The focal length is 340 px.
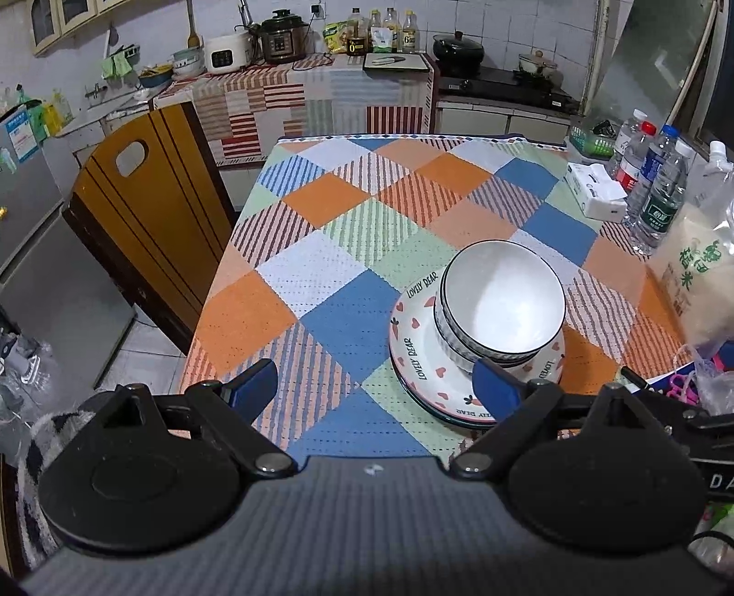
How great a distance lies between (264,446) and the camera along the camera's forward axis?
0.216 feet

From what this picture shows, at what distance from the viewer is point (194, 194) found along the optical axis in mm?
680

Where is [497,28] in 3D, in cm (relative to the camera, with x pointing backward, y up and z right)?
(-135.9, 135.7, 67.3)

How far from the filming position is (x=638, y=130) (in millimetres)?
463

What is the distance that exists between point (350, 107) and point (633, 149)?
1.18 meters

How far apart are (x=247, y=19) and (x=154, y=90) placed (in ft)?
2.00

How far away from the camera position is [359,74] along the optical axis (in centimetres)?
123.9

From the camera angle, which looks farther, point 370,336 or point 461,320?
point 370,336

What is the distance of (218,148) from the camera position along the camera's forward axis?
1471 mm

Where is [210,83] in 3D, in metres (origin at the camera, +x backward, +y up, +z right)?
(-1.254, 0.916, -0.737)

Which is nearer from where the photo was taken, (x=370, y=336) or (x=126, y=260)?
(x=370, y=336)

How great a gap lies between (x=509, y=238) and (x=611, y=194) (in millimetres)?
258

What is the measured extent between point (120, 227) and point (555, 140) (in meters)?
1.74

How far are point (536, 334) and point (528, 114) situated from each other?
1469 millimetres

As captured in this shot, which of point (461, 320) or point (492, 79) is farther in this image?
point (492, 79)

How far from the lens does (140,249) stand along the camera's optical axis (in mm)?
517

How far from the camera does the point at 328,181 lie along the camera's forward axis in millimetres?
637

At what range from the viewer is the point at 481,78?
1.35 m

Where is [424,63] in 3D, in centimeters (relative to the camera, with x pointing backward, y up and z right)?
(-126.0, 95.4, 23.2)

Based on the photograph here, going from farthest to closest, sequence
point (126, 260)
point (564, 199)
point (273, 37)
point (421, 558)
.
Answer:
point (273, 37) → point (564, 199) → point (126, 260) → point (421, 558)

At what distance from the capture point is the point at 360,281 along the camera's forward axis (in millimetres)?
464

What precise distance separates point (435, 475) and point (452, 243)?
47.9 centimetres

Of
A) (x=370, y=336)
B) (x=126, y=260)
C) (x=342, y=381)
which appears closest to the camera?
(x=342, y=381)
